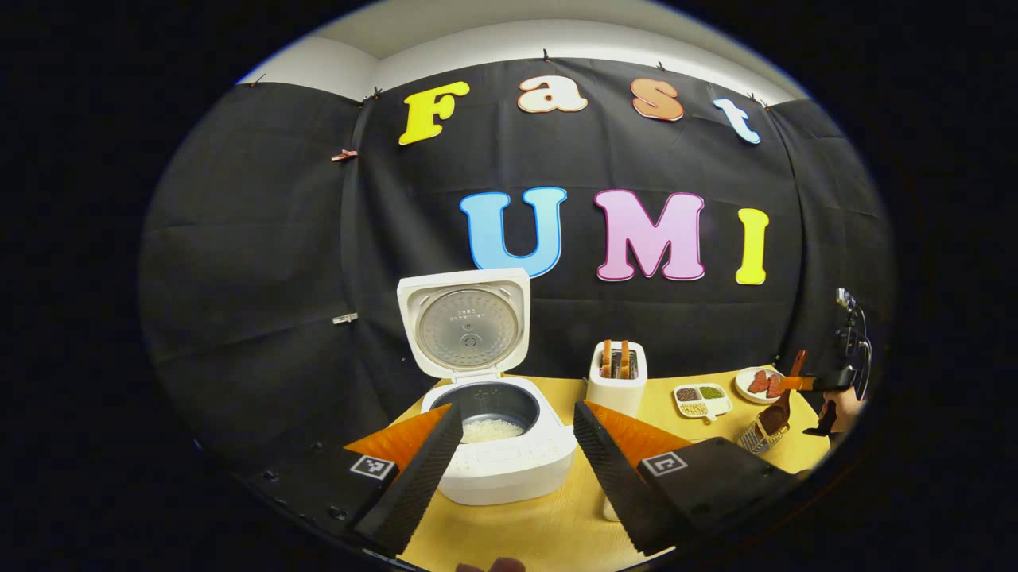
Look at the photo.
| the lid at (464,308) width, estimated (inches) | 9.3 |
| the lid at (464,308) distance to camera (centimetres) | 44.6 |
